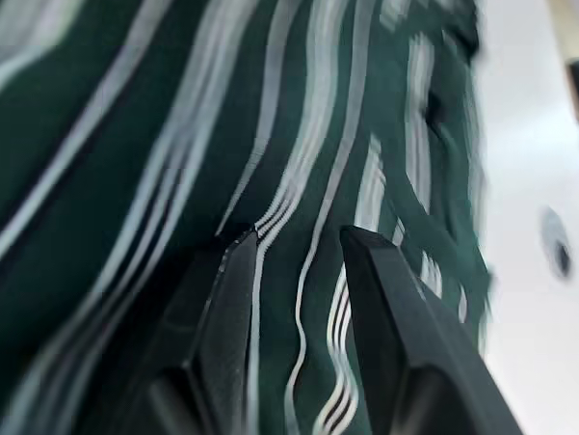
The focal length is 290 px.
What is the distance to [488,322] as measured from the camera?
171 millimetres

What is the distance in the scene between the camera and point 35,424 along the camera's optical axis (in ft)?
0.212

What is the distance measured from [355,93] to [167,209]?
97 mm

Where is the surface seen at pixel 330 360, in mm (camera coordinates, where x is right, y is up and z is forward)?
(15, -53, 107)

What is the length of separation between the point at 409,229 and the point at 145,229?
0.397ft

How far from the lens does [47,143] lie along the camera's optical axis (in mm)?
73

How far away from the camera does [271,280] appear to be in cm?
10.0

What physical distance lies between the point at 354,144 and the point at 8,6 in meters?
0.115

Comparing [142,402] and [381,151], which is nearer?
[142,402]

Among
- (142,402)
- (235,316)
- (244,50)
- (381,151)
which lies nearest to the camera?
(142,402)

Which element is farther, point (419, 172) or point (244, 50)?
point (419, 172)

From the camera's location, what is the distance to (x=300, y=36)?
114mm

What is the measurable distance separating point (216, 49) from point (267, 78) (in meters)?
0.019

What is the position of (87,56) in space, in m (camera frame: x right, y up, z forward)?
(-0.053, 0.042, 0.078)

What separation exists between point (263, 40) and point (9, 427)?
0.419 feet

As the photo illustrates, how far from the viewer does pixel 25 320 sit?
0.220 feet

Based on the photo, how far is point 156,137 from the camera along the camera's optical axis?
83mm

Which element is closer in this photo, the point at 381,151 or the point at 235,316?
the point at 235,316

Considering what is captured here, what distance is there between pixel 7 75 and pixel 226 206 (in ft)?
0.196

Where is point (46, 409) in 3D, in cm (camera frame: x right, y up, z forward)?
(-5.7, -4.5, 6.6)

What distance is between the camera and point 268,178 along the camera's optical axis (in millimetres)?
102

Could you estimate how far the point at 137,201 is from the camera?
3.12 inches

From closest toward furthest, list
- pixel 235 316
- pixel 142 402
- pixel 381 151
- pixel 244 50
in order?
pixel 142 402
pixel 235 316
pixel 244 50
pixel 381 151
